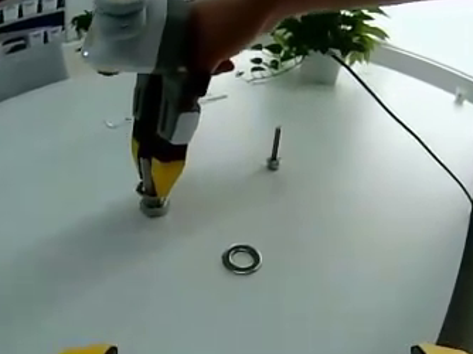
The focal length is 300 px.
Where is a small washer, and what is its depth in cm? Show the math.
Pixel: (234, 249)
Opposite edges: (223, 259), (261, 259)
Size in pixels = 261 - 223 = 38 px
Real size ~ 3.5 cm
Depth = focal length * real size / size in pixels = 300 * 3.5 / 38 = 27.6 cm
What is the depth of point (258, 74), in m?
0.902
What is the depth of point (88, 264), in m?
0.242
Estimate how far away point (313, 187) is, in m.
0.380
